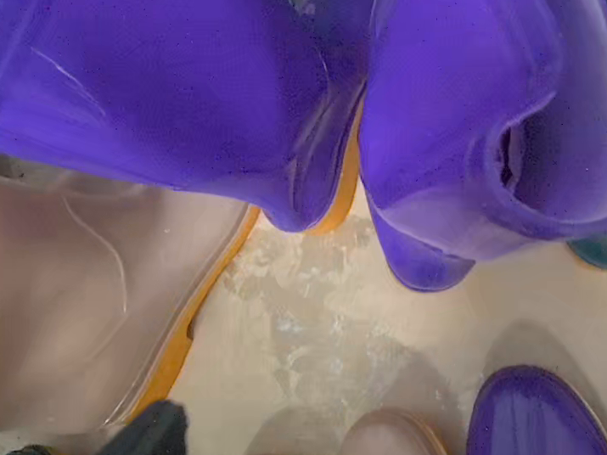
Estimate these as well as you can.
point column 315, row 357 distance from viewpoint (cm)	43
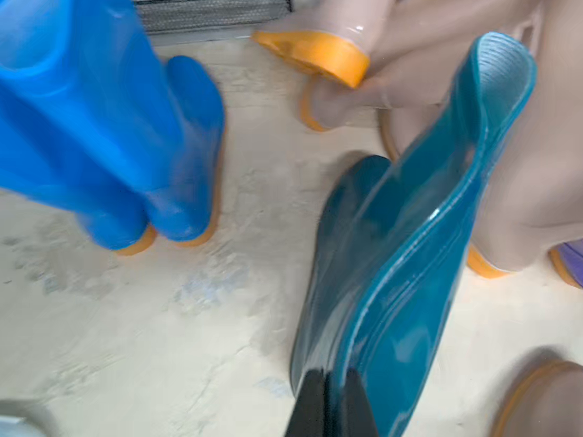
point column 525, row 330 distance from viewpoint (cm)	34
